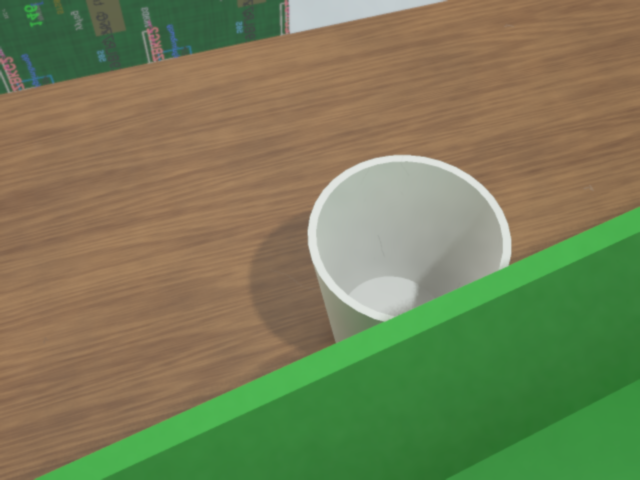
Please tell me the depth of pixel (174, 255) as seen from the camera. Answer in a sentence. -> The camera is 39.6 cm from pixel (174, 255).
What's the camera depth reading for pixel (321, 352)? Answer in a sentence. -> That's 18.4 cm.
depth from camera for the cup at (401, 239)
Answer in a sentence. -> The cup at (401, 239) sits about 36.7 cm away.
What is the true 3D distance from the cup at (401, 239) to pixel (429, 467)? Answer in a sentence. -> They're about 10.5 cm apart.
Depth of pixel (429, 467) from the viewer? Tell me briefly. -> Looks like 30.4 cm.
